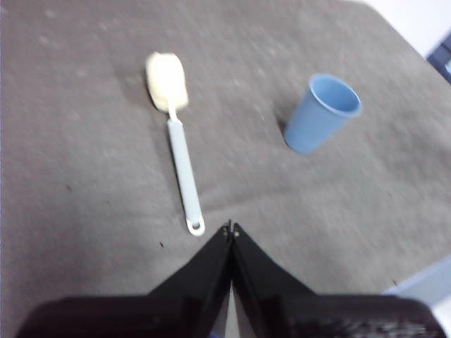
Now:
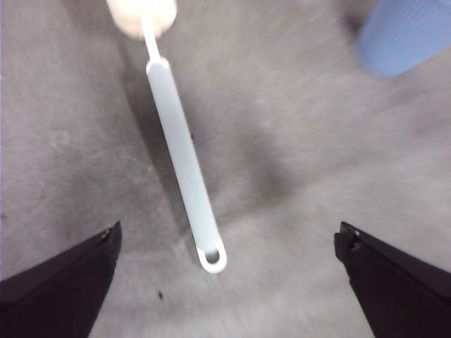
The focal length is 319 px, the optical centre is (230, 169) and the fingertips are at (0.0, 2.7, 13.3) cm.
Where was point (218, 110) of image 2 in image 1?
[204, 153]
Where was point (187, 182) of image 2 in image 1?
[185, 183]
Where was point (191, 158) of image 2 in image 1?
[189, 171]
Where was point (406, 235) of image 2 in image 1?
[307, 233]
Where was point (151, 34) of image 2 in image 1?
[173, 107]
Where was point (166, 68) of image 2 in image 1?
[180, 124]
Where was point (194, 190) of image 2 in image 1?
[189, 188]
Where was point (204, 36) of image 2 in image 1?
[199, 116]
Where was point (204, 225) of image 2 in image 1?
[193, 208]
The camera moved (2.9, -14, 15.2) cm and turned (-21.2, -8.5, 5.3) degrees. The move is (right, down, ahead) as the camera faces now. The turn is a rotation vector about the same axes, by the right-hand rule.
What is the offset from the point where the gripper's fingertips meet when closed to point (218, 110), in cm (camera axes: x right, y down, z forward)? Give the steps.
In image 1: (204, 153)
Lens distortion: small
Without the rotation = (204, 153) rotated by (21.2, 8.5, -5.3) degrees = (244, 27)
Shift in y = 27 − 110 = -83 px
Pixels from centre = 27 − 169 = -142 px
Depth = (focal length × move down − pixels from centre × move ahead) ÷ shift = (319 × (-14) − (-142) × 15.2) ÷ (-83) = (-4466 − (-2158.4)) ÷ (-83) = -2307.6 ÷ (-83) = 27.8 cm
Right of the camera = (x − centre x) × depth ÷ focal length = (218 − 230) × 27.8 ÷ 319 = -1.0 cm
Down from the camera = (y − centre y) × depth ÷ focal length = (110 − 169) × 27.8 ÷ 319 = -5.1 cm
From the fingertips = (right, down, depth) − fingertips = (-1.0, -5.1, 27.8) − (0.0, 2.7, 13.3) = (-1.0, -7.8, 14.5) cm
Between the fingers? no
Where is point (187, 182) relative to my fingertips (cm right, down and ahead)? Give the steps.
In image 1: (185, 183)
Lens distortion: small
Without the rotation = (185, 183) rotated by (21.2, 8.5, -5.3) degrees = (228, 64)
Shift in y = 64 − 182 = -118 px
Pixels from centre = 64 − 169 = -105 px
Depth = (focal length × move down − pixels from centre × move ahead) ÷ shift = (319 × (-14) − (-105) × 15.2) ÷ (-118) = (-4466 − (-1596)) ÷ (-118) = -2870 ÷ (-118) = 24.3 cm
Right of the camera = (x − centre x) × depth ÷ focal length = (187 − 230) × 24.3 ÷ 319 = -3.3 cm
Down from the camera = (y − centre y) × depth ÷ focal length = (182 − 169) × 24.3 ÷ 319 = 1.0 cm
From the fingertips = (right, down, depth) − fingertips = (-3.3, 1.0, 24.3) − (0.0, 2.7, 13.3) = (-3.3, -1.7, 11.0) cm
Between the fingers? no
